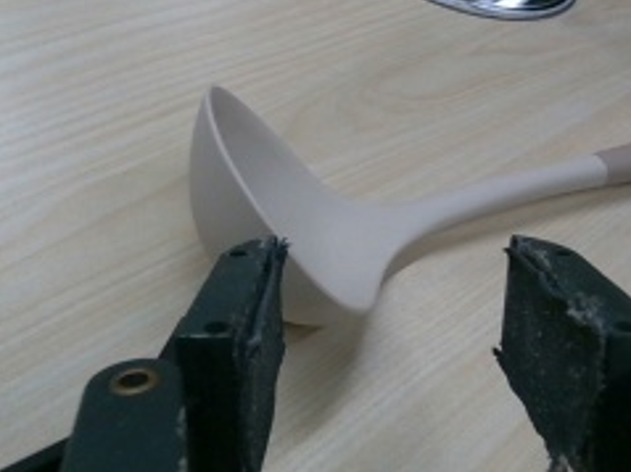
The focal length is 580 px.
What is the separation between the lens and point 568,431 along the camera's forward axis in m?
0.077

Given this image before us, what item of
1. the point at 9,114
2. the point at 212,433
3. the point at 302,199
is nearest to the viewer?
the point at 212,433

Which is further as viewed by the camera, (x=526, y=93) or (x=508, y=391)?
(x=526, y=93)

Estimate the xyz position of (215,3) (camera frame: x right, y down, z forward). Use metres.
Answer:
(-0.053, -0.125, 0.312)

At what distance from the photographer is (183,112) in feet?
0.825

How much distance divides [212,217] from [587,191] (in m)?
0.175

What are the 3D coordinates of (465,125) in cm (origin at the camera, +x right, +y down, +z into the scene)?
(7.3, -5.3, 27.2)

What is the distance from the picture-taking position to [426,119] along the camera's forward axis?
27.1 centimetres

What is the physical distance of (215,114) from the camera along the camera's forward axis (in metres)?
0.187

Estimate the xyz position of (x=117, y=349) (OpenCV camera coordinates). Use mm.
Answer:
(-60, 35, 178)

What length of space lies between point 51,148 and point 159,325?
0.303ft

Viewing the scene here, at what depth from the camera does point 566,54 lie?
330mm

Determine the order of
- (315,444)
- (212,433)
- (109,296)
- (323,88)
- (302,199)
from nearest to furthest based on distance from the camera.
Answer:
(212,433), (315,444), (109,296), (302,199), (323,88)

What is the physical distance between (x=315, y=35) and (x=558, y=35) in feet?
0.506

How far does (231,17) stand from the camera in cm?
30.5

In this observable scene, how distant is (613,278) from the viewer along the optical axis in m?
0.220

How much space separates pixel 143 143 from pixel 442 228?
0.408 feet

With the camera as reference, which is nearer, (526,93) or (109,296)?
(109,296)

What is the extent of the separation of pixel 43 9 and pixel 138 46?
0.176ft

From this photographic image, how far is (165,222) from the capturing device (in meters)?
0.211

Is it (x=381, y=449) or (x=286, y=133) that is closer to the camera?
(x=381, y=449)

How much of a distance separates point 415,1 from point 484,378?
248 mm

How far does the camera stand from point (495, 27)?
1.111 feet
